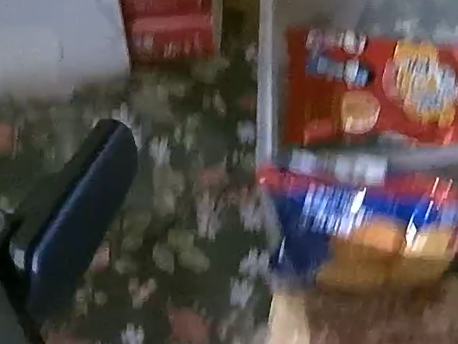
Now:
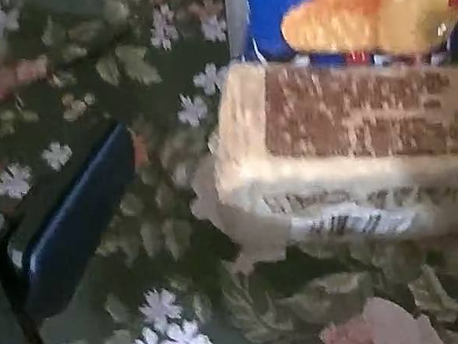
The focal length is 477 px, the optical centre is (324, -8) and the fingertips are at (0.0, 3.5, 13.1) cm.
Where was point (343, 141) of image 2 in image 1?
out of view
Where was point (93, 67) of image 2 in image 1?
[150, 255]
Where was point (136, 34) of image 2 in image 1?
[183, 221]
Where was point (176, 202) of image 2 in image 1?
out of view
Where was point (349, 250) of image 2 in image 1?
out of view
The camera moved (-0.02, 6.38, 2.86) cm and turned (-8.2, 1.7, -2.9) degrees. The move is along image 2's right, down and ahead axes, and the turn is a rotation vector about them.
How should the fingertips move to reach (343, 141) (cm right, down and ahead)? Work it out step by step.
Same point in image 1: out of view, so can't triangulate
Estimated depth ≈ 11.0 cm
Right of the camera = (x − centre x) × depth ÷ focal length = (343 − 324) × 11.0 ÷ 477 = 0.4 cm
Down from the camera = (y − centre y) × depth ÷ focal length = (141 − (-8)) × 11.0 ÷ 477 = 3.4 cm
Offset = (right, down, depth) − fingertips = (0.4, 3.4, 11.0) − (0.0, 3.5, 13.1) = (0.4, -0.1, -2.1) cm
Is that point where the fingertips would close? yes
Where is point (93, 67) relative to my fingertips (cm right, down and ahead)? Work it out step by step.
Same point in image 1: (150, 255)
Lens distortion: too large to triangulate
Estimated depth ≈ 18.2 cm
Right of the camera ≈ -9.7 cm
Down from the camera ≈ 3.2 cm
Offset = (right, down, depth) − fingertips = (-9.7, 3.2, 18.2) − (0.0, 3.5, 13.1) = (-9.7, -0.3, 5.1) cm
Is that point where the fingertips would close? no
